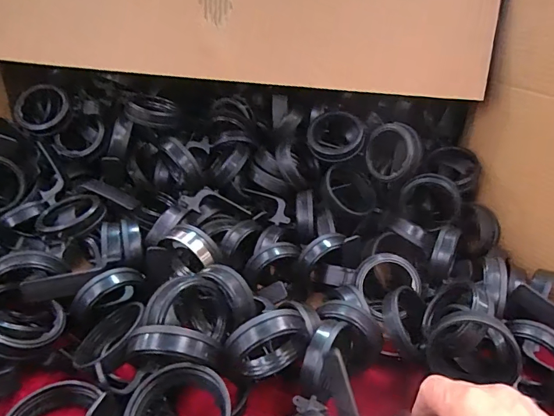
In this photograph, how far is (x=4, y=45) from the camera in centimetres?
56.3

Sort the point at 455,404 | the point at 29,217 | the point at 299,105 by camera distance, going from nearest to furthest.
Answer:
the point at 455,404 < the point at 29,217 < the point at 299,105

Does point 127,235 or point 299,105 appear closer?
point 127,235

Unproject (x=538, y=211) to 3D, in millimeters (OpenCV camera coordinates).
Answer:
(302, 4, 474)

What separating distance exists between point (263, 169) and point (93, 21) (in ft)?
0.934

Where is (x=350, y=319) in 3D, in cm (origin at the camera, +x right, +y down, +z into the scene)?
(7.0, 10.5, 39.7)

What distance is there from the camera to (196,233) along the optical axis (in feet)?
1.478

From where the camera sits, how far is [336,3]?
0.527 meters

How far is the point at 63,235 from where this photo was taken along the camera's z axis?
45.6cm

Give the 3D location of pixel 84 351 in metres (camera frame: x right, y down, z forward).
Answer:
(-0.179, 0.133, 0.410)

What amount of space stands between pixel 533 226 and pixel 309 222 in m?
0.262

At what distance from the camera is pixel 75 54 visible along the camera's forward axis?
1.871ft

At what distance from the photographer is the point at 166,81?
0.603 meters

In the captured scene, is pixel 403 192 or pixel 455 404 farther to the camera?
pixel 403 192

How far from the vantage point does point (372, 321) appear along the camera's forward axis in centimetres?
39.2

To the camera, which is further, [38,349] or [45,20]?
[45,20]

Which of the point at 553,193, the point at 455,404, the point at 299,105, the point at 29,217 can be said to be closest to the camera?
the point at 455,404

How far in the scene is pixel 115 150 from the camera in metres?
0.550

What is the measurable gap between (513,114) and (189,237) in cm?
39.5

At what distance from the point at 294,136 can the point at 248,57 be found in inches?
4.51

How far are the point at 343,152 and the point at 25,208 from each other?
38.4cm

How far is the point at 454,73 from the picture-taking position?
49.7 cm

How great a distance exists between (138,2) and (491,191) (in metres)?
0.506
